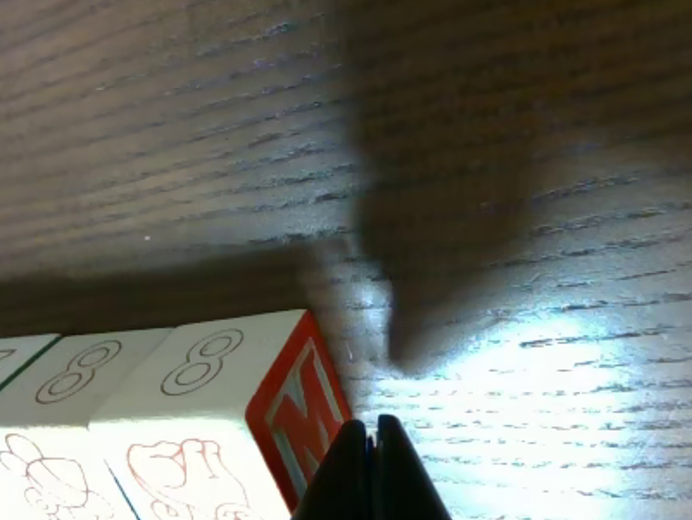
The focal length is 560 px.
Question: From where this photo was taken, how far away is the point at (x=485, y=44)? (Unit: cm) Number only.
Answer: 8

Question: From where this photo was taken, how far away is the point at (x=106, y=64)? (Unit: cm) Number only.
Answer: 9

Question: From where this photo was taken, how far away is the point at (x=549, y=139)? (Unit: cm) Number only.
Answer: 8

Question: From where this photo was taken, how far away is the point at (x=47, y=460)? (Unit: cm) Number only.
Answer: 10

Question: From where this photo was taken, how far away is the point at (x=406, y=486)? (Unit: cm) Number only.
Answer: 7

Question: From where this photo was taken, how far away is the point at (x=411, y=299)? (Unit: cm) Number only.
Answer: 10

